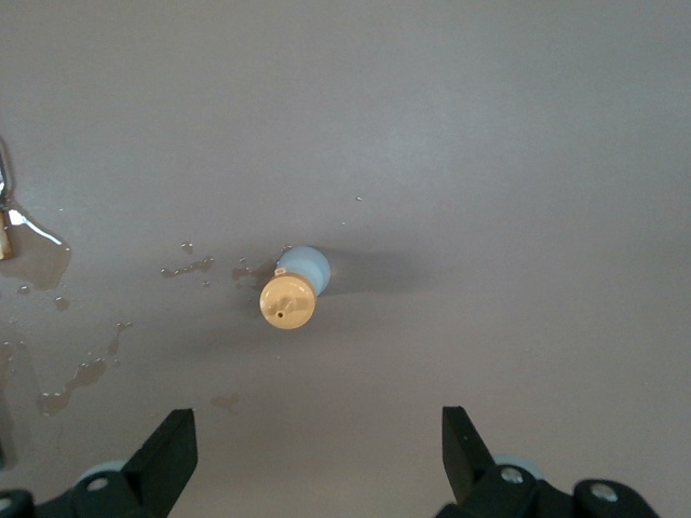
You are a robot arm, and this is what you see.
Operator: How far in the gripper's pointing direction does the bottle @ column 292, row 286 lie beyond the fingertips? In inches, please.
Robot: Around 8.9in to go.
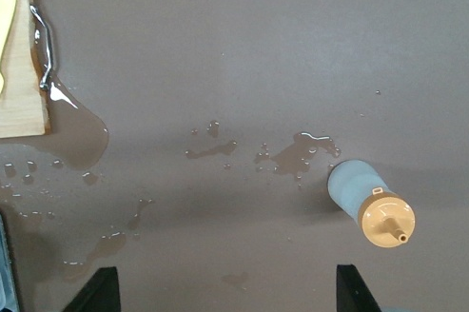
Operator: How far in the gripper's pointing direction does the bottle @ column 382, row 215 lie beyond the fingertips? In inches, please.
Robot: Around 7.7in to go.
